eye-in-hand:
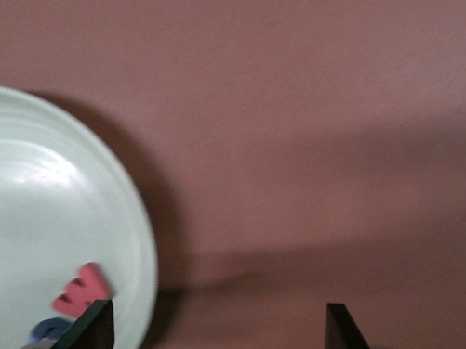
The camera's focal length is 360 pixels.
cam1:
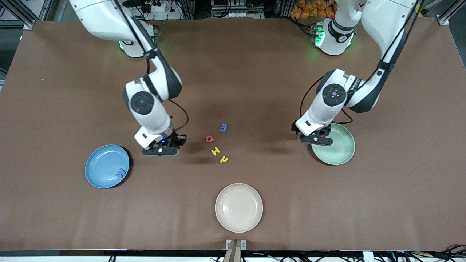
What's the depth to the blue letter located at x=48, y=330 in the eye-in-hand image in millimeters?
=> Around 226mm.
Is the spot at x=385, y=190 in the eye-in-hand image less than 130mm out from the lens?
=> no
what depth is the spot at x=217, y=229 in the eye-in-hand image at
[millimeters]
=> The spot at x=217, y=229 in the eye-in-hand image sits about 221mm away.
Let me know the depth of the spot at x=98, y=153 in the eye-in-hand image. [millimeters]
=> 200mm.
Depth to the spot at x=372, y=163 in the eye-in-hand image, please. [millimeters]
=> Somewhere near 211mm.
